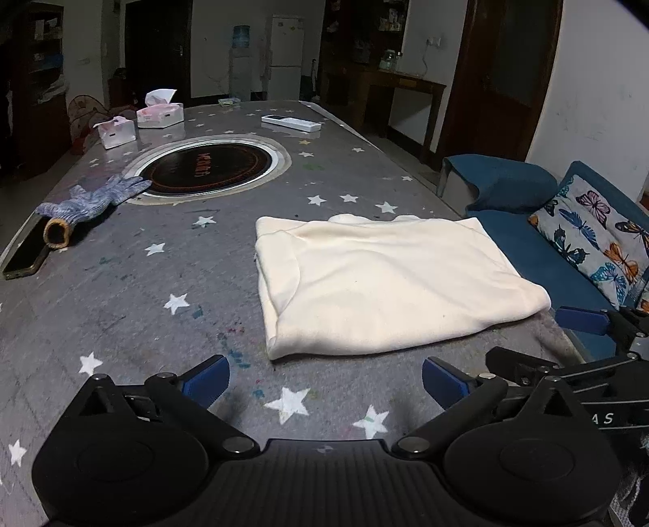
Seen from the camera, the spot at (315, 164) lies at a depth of 0.48 m.
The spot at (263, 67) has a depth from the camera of 3.63 m.
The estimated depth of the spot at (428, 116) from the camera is 2.27 m.
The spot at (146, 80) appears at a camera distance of 3.11 m.
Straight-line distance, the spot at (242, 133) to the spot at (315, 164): 0.25 m.
